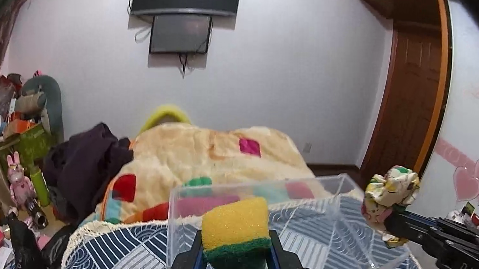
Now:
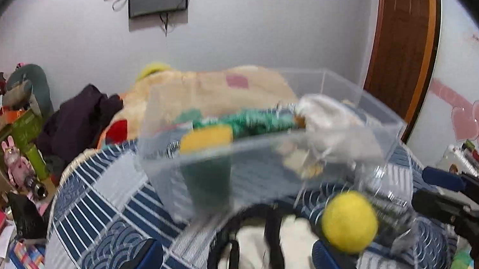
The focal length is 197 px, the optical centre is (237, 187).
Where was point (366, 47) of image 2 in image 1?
[375, 101]
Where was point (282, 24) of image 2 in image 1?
[296, 77]
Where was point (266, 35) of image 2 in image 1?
[280, 88]
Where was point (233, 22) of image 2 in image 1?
[250, 72]
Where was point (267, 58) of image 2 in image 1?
[278, 112]
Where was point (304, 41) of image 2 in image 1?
[316, 95]
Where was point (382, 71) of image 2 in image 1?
[388, 126]
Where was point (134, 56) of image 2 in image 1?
[149, 93]
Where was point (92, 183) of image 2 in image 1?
out of view
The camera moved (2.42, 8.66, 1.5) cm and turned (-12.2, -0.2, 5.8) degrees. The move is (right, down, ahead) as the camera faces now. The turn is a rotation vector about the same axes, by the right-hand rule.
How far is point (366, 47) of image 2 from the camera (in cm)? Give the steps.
Same point in image 1: (375, 101)
Lens distortion: too large to triangulate
Estimated depth ≈ 142.2 cm
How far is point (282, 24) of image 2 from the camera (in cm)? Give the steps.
Same point in image 1: (296, 77)
Lens distortion: too large to triangulate
Estimated depth ≈ 115.6 cm
